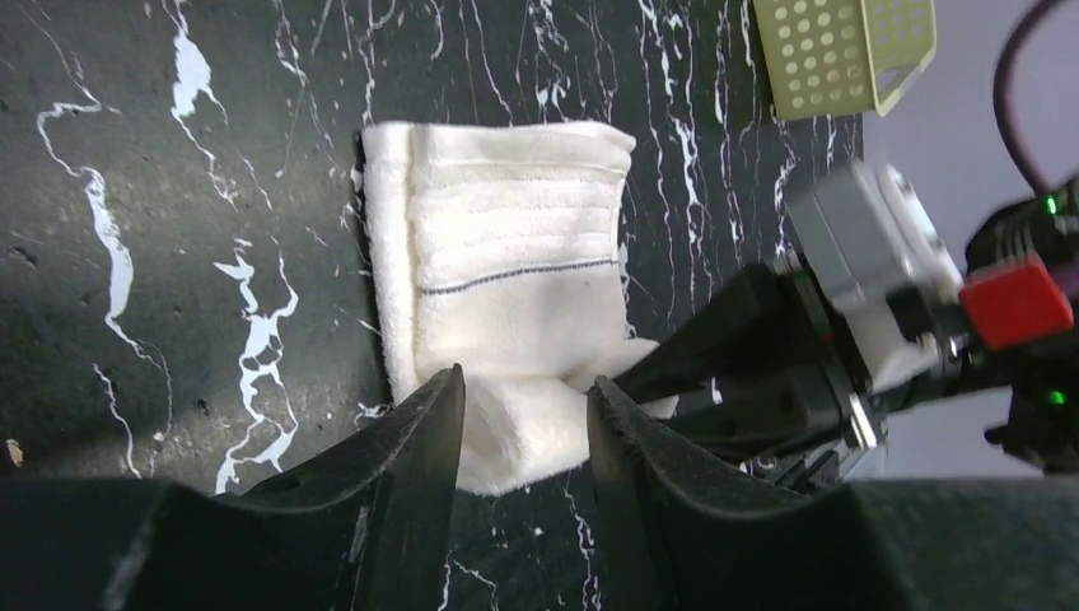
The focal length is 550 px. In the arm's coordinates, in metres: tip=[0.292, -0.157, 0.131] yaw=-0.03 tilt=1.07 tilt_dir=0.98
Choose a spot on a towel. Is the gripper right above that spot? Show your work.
Towel: pixel (493, 200)
Going straight down, the gripper lands at: (335, 347)
Offset right in the picture ≈ 0.072 m
Offset up in the picture ≈ 0.068 m
Picture right, in the arm's axes = (cos(yaw), sin(yaw)) = (cos(-0.03), sin(-0.03)) = (1.000, -0.030)
Picture up, in the arm's axes = (-sin(yaw), cos(yaw)) = (0.030, 1.000)
Move = offset right × picture right + offset up × picture up = 0.072 × (1.000, -0.030) + 0.068 × (0.030, 1.000) = (0.074, 0.066) m
Target = tip + move = (0.292, -0.157) + (0.074, 0.066) = (0.366, -0.091) m
Length of the move = √(0.074² + 0.066²) = 0.099 m
Lined up (within 0.02 m)? 0.099 ≥ 0.02, so no
